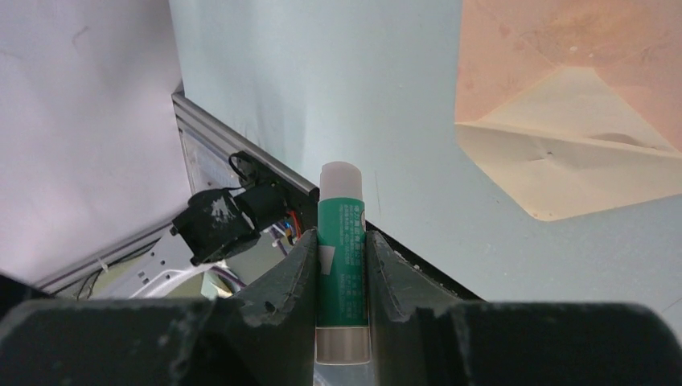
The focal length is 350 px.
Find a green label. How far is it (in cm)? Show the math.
Pixel: (342, 299)
Edge pixels: (340, 198), (342, 325)
Size in pixels = √((342 - 340)² + (325 - 198)²) = 127 px
True size ≈ 4.8 cm
Depth = focal length × true size / size in pixels = 350 × 4.8 / 127 = 13.2 cm
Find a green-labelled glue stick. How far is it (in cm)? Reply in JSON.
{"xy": [342, 343], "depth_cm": 11.5}
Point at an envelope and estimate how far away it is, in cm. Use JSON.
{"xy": [569, 104], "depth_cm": 22.8}
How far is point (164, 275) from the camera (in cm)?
41.9
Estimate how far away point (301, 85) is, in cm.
39.8
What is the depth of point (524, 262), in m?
0.302
